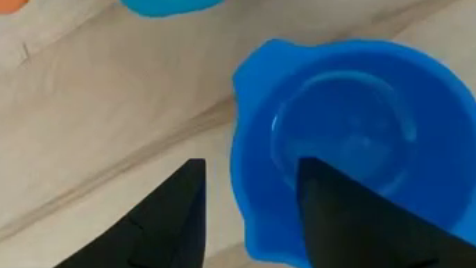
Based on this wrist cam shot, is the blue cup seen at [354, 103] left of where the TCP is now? no
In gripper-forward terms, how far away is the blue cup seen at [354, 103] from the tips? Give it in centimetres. 2.1 cm
